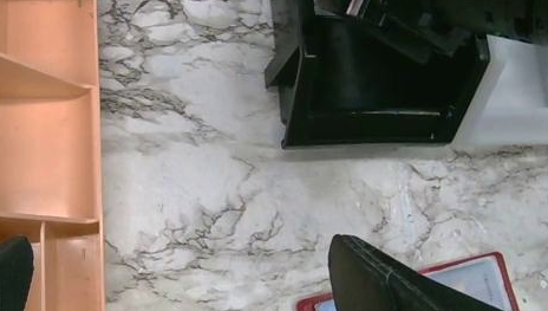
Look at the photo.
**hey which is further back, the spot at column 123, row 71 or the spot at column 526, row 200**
The spot at column 526, row 200

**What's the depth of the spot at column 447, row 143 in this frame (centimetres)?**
36.5 cm

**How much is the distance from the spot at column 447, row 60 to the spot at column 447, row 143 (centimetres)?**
5.5 cm

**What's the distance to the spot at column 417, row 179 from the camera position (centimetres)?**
38.9 cm

